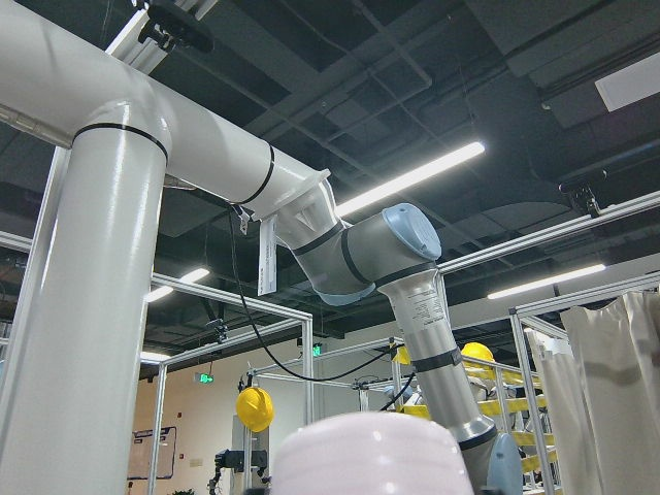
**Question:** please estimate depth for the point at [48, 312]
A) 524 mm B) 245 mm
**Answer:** A)

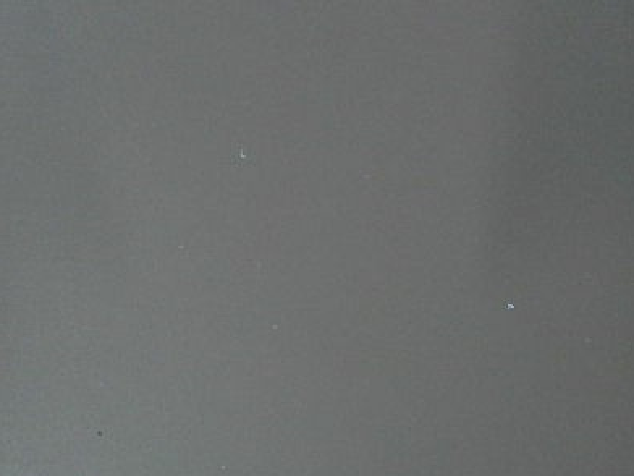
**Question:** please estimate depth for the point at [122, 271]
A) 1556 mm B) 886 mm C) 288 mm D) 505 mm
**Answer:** C)

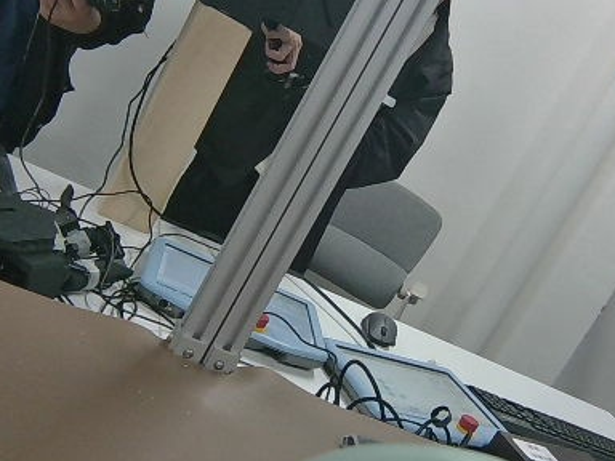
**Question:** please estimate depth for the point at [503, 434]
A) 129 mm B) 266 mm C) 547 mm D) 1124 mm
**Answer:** D)

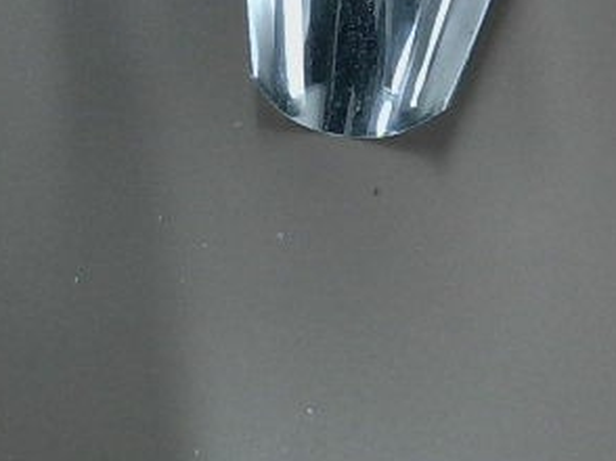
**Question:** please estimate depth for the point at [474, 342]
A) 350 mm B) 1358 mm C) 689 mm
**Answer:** A)

